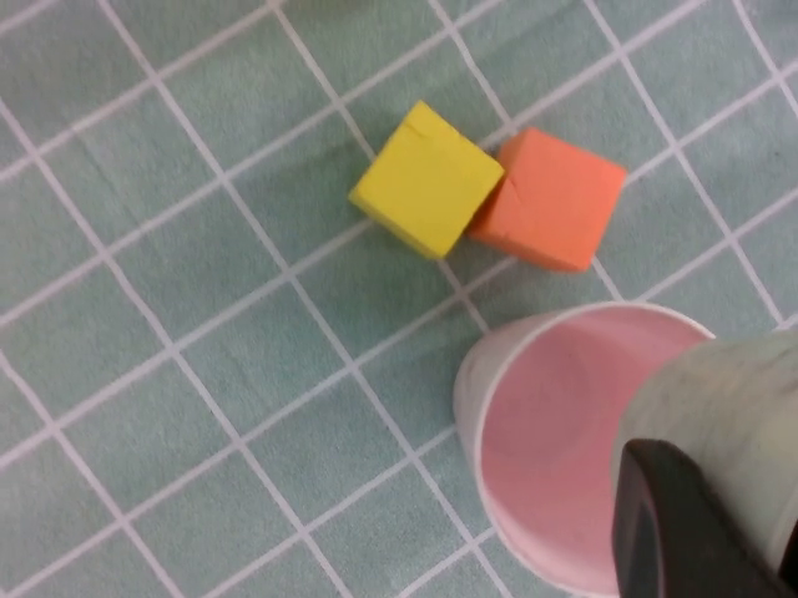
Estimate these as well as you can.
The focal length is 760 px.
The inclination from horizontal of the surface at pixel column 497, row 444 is 8°.
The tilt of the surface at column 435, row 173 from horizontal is 1°.
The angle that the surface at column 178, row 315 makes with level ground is 0°.
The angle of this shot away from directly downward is 7°.
